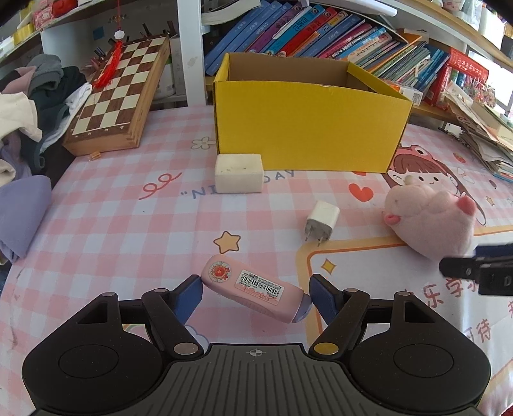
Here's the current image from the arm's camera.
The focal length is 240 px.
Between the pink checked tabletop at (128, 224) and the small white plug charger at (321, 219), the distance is 20cm.
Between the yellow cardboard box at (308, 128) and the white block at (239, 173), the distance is 9cm.
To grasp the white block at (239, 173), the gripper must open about 5cm.
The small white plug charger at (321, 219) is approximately 3cm in width.
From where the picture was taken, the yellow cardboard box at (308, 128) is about 25cm away.
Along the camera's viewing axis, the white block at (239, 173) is 25cm out.
